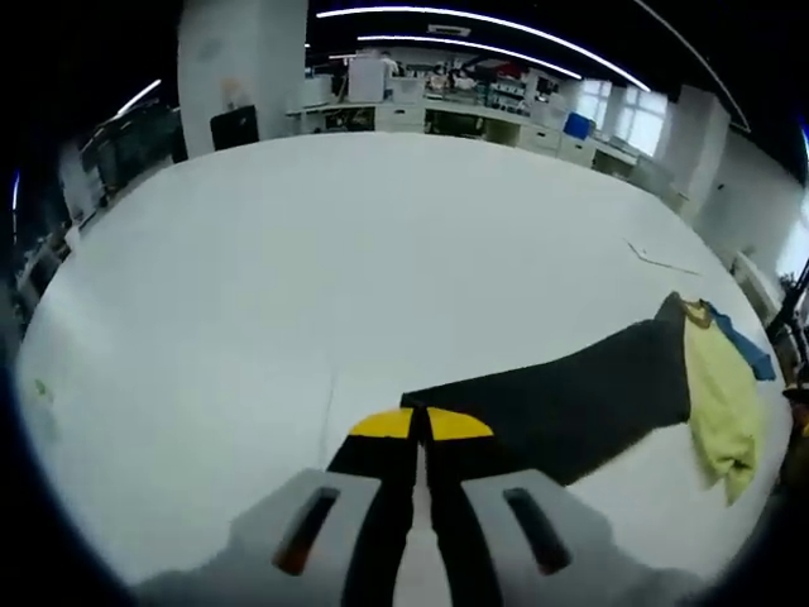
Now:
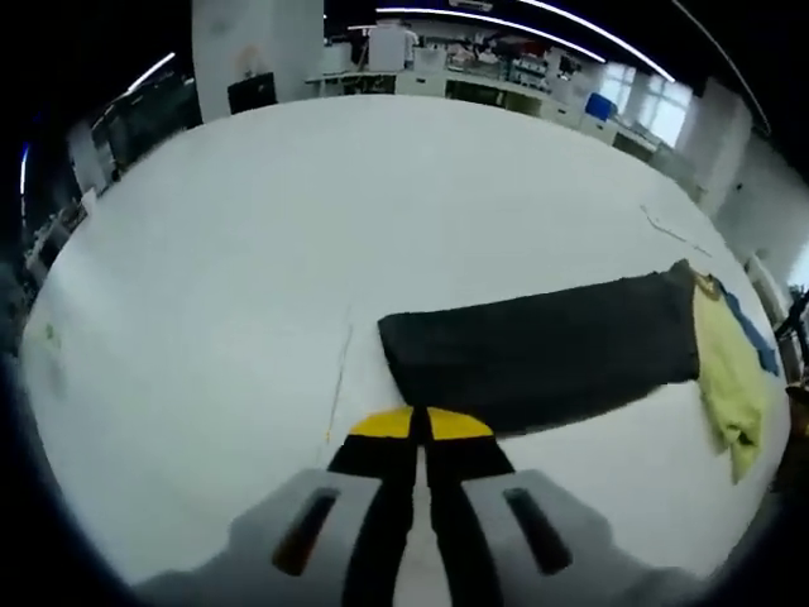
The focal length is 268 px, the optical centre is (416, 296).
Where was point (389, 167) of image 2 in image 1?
[368, 221]
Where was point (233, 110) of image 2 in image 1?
[216, 145]
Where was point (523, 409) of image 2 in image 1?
hidden
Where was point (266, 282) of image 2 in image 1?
[245, 363]
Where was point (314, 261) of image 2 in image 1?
[292, 340]
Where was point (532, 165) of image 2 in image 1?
[517, 205]
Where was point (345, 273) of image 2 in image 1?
[325, 356]
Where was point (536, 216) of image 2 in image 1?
[524, 269]
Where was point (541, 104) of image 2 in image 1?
[520, 128]
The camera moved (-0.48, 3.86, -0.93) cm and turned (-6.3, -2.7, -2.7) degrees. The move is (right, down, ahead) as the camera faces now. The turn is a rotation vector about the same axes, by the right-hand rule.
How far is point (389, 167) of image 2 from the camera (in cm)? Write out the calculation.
In image 1: (368, 221)
Lens distortion: too large to triangulate
Depth ≈ 32.6 cm
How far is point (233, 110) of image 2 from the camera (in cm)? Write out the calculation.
In image 1: (216, 145)
Lens distortion: too large to triangulate
Depth ≈ 134.5 cm
